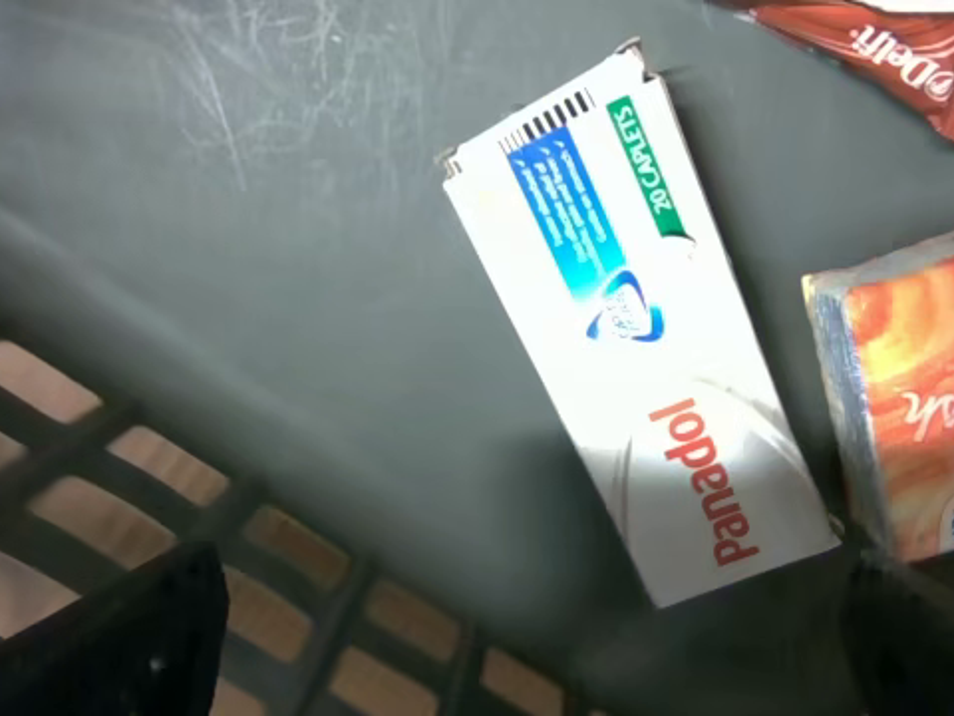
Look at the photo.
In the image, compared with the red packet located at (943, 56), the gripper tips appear lower.
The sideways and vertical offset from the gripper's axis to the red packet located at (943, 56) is 82 millimetres right and 70 millimetres up.
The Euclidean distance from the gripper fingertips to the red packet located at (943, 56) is 131 millimetres.
